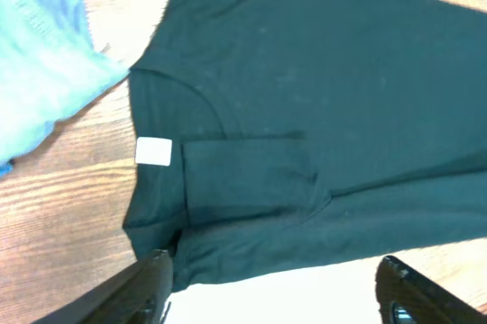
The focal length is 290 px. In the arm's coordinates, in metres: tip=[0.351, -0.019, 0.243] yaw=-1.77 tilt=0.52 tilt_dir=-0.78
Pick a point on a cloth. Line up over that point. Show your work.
Cloth: pixel (50, 75)
Where the gripper would land: (208, 185)
Offset right in the picture ~ -0.131 m
Offset up in the picture ~ 0.098 m
Picture right, in the arm's axes = (cos(yaw), sin(yaw)) = (cos(-1.77), sin(-1.77)) = (-0.198, -0.980)
Picture up, in the arm's axes = (-sin(yaw), cos(yaw)) = (0.980, -0.198)
Move = offset right * picture right + offset up * picture up = -0.131 * (-0.198, -0.980) + 0.098 * (0.980, -0.198) = (0.122, 0.109) m
New position = tip + move = (0.351, -0.019) + (0.122, 0.109) = (0.473, 0.090) m
Length of the move = sqrt(0.122**2 + 0.109**2) = 0.164 m
Lined up already (within 0.02 m)? 0.164 >= 0.02, so no
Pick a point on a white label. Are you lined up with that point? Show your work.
White label: pixel (153, 148)
Where the gripper would land: (208, 185)
Offset right in the picture ~ -0.059 m
Offset up in the picture ~ 0.042 m
Picture right, in the arm's axes = (cos(yaw), sin(yaw)) = (cos(-1.77), sin(-1.77)) = (-0.198, -0.980)
Picture up, in the arm's axes = (-sin(yaw), cos(yaw)) = (0.980, -0.198)
Move = offset right * picture right + offset up * picture up = -0.059 * (-0.198, -0.980) + 0.042 * (0.980, -0.198) = (0.053, 0.050) m
New position = tip + move = (0.351, -0.019) + (0.053, 0.050) = (0.404, 0.031) m
Length of the move = sqrt(0.053**2 + 0.050**2) = 0.073 m
Lined up (within 0.02 m)? 0.073 >= 0.02, so no
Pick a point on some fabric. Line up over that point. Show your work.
Fabric: pixel (348, 112)
Where the gripper would land: (208, 185)
Offset right in the picture ~ 0.180 m
Offset up in the picture ~ 0.094 m
Picture right, in the arm's axes = (cos(yaw), sin(yaw)) = (cos(-1.77), sin(-1.77)) = (-0.198, -0.980)
Picture up, in the arm's axes = (-sin(yaw), cos(yaw)) = (0.980, -0.198)
Move = offset right * picture right + offset up * picture up = 0.180 * (-0.198, -0.980) + 0.094 * (0.980, -0.198) = (0.056, -0.195) m
New position = tip + move = (0.351, -0.019) + (0.056, -0.195) = (0.407, -0.214) m
Length of the move = sqrt(0.056**2 + (-0.195)**2) = 0.203 m
Lined up already (within 0.02 m)? 0.203 >= 0.02, so no
